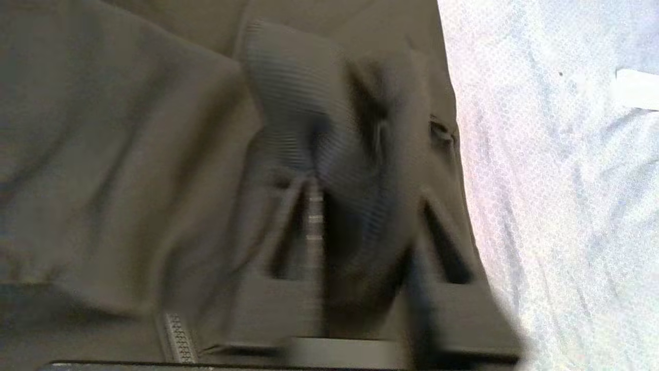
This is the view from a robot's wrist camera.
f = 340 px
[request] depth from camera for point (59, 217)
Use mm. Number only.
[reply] 204
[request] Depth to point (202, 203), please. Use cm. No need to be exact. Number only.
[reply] 22
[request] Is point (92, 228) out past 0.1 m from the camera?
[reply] yes
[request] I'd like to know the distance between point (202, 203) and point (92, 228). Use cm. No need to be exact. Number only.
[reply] 7
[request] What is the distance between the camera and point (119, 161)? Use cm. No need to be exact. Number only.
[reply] 21
